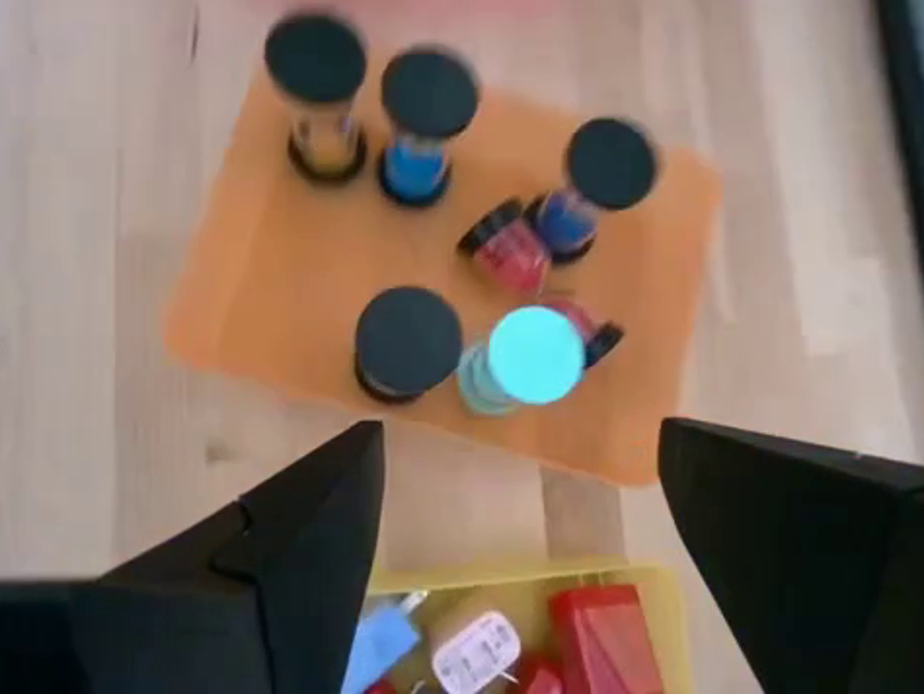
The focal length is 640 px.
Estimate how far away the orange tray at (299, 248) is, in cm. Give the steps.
Actual size ≈ 29.7 cm
Edges: (213, 192), (690, 324)
Size in pixels = √((690 - 213)² + (324 - 192)²) = 495 px
Depth = focal length · actual size / size in pixels = 640 · 29.7 / 495 = 38.4 cm
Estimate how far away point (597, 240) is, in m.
0.404
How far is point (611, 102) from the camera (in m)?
0.424
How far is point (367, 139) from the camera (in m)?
0.387
